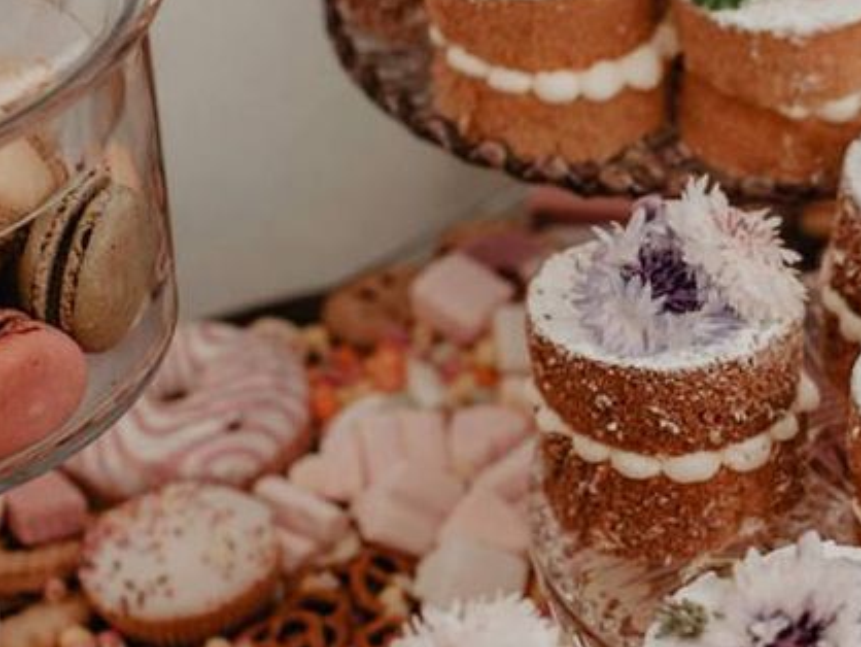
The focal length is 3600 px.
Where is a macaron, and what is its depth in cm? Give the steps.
Pixel: (91, 260)
Edge pixels: (75, 341), (110, 178)
Apparent span = sqrt((110 - 75)^2 + (341 - 178)^2) = 167 px
Actual span ≈ 3.5 cm
Depth = focal length * actual span / apparent span = 3600 * 3.5 / 167 = 75.4 cm
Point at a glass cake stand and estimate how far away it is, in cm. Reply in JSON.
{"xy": [666, 153], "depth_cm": 91.4}
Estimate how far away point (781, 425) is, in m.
0.816
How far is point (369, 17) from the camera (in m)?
0.961
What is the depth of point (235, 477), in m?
0.965
